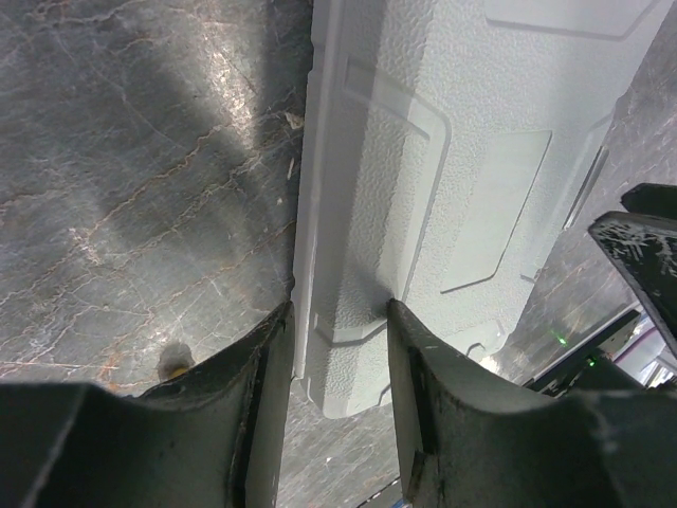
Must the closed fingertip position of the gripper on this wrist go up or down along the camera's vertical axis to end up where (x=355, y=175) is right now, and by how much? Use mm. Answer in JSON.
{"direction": "up", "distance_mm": 42}

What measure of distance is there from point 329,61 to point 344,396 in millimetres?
121

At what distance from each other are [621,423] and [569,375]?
50.8 centimetres

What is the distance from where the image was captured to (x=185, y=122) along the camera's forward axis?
0.125 metres

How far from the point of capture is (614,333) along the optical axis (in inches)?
19.10

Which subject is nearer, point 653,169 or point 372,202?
point 372,202

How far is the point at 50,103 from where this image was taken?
4.14 inches

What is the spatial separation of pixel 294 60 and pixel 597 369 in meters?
0.485

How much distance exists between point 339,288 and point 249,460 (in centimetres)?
6.8

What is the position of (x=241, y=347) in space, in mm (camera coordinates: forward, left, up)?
(98, 25, -22)

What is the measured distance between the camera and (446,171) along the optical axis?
0.125 metres

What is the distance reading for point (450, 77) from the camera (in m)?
0.106

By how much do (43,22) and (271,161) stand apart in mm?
70

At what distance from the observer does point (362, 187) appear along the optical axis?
11.7 centimetres

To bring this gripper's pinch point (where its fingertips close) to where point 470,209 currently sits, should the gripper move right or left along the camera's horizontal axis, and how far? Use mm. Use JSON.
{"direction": "right", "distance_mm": 45}

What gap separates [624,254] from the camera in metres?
0.166

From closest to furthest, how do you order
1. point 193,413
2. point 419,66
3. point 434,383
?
point 193,413 < point 434,383 < point 419,66

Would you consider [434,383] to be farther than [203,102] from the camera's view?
No

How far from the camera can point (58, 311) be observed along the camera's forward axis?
0.447 ft

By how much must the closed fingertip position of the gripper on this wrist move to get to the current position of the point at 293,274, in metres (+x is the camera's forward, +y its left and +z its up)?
(0.032, 0.020, 0.011)

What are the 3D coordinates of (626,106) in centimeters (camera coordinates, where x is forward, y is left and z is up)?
(24.7, -17.0, 9.0)

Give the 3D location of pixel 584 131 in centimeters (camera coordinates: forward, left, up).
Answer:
(15.0, -8.7, 4.5)

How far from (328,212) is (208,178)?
0.142ft

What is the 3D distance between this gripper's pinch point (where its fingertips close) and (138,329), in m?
0.077

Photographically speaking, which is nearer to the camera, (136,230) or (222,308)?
(136,230)

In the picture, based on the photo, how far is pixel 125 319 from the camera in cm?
15.1

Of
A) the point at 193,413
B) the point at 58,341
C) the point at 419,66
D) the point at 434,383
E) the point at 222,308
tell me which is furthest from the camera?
the point at 222,308
